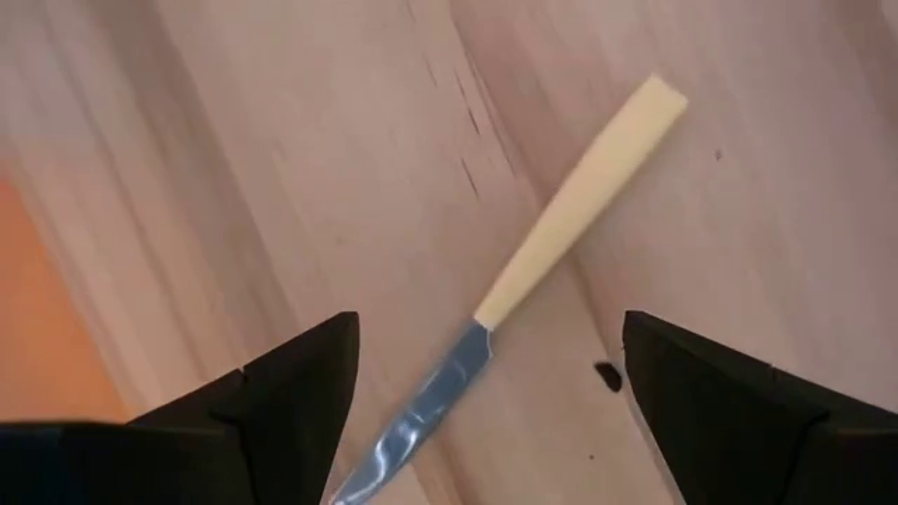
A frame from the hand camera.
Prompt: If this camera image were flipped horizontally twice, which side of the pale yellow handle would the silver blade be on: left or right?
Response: left

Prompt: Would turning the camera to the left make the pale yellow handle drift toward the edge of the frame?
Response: yes

